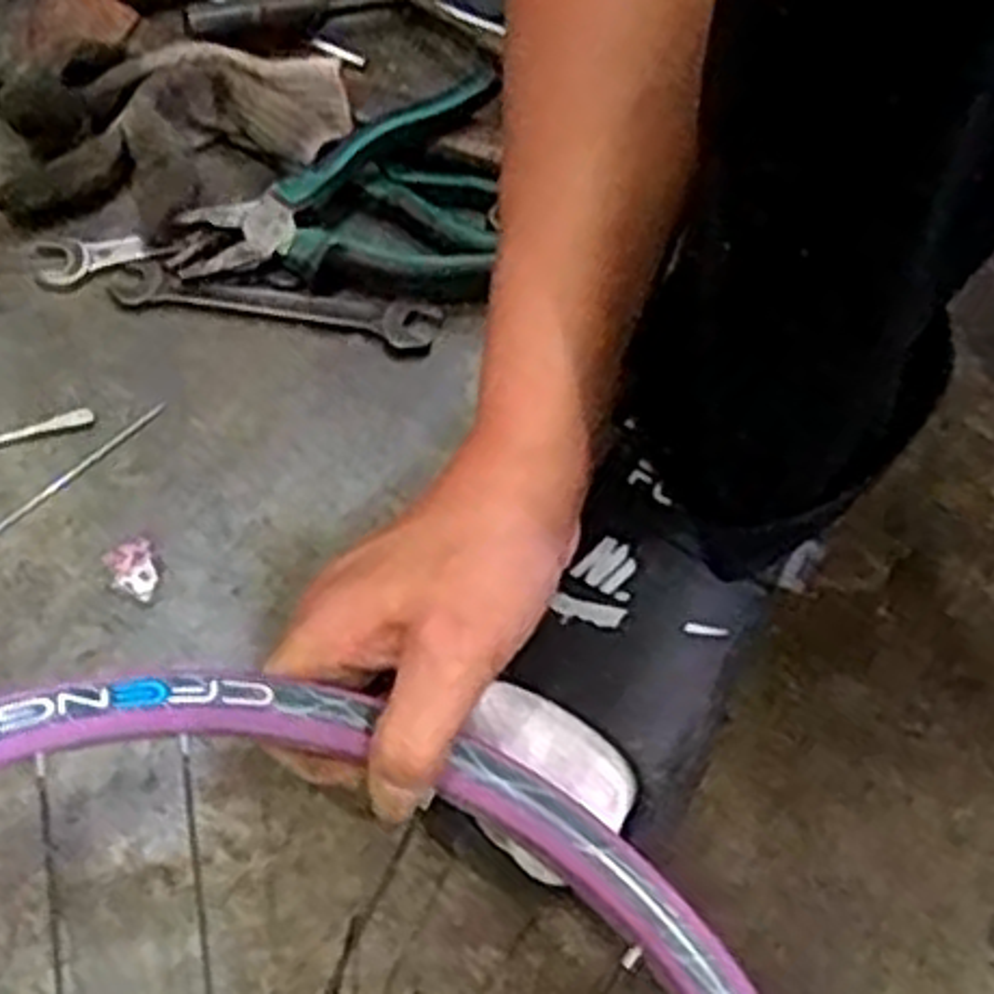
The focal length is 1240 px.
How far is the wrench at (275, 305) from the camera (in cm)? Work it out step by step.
Edge pixels: (111, 284), (437, 333)
Physical span across the view ~ 16.1 cm
Span in the image = sqrt((437 - 111)**2 + (333 - 284)**2) = 330 px
Depth = focal length * physical span / span in the image = 1240 * 16.1 / 330 = 60.5 cm
